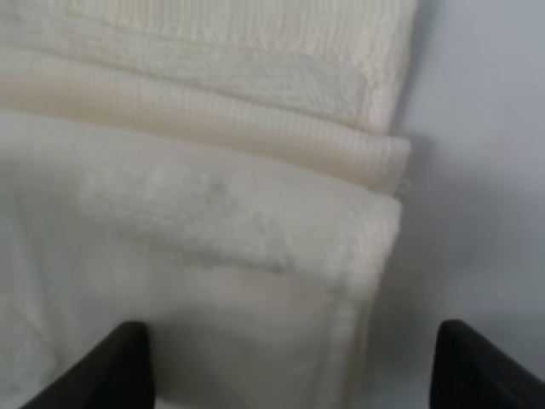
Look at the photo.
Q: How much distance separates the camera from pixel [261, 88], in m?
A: Roughly 0.111 meters from the viewpoint.
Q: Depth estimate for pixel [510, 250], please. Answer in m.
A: Depth: 0.128 meters.
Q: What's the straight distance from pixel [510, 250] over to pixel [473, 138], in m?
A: Around 0.031 meters, point to point.
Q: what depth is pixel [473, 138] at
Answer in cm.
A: Roughly 11.8 centimeters.
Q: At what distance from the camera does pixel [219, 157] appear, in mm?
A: About 98 millimeters.
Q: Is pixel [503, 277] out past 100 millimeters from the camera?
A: yep
